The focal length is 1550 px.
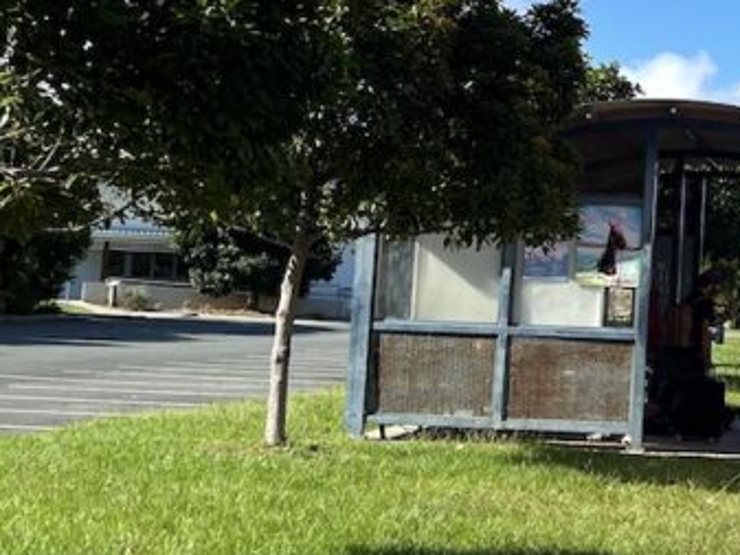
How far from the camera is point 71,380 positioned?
22.1 meters

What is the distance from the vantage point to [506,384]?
1452 cm

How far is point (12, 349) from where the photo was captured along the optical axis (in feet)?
95.1

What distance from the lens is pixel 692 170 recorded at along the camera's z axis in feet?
54.8

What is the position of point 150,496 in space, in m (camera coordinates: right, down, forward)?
(-1.37, 1.38, 10.09)

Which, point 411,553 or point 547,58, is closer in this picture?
point 411,553

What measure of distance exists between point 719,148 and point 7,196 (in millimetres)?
9728

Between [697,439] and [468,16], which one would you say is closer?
[468,16]

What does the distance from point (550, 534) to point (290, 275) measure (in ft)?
16.0

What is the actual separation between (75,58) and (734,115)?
8.68 m

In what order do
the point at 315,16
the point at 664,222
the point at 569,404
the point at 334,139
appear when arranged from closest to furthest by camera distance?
the point at 315,16, the point at 334,139, the point at 569,404, the point at 664,222

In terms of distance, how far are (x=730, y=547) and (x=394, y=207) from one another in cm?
428

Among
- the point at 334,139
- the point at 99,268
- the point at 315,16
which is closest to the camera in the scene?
the point at 315,16

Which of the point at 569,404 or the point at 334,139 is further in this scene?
the point at 569,404

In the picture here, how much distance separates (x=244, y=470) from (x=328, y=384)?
490 inches

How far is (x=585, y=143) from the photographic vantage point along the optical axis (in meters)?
15.2

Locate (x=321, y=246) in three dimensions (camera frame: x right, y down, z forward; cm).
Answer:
(-43, -29, 1453)

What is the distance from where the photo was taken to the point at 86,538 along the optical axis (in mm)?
8429

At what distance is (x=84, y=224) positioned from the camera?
24.8 feet

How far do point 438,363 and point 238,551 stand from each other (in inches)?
264

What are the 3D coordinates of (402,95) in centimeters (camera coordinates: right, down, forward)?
(26, -138, 1180)

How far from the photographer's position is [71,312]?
52784 mm

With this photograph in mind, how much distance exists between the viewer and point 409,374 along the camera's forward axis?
14717mm
